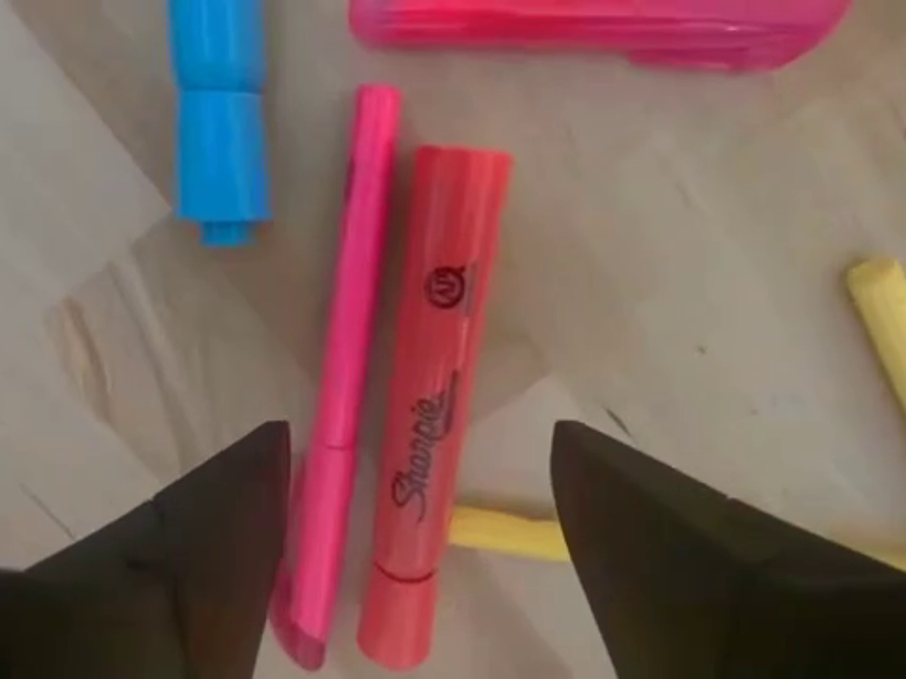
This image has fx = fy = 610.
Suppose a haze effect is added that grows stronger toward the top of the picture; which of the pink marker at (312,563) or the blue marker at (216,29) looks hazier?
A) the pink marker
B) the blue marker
B

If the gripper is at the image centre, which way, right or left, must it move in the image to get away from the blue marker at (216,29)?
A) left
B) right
B

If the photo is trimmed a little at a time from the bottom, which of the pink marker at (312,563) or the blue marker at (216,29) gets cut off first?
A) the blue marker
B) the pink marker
B

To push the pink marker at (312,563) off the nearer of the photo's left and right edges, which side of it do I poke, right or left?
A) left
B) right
B

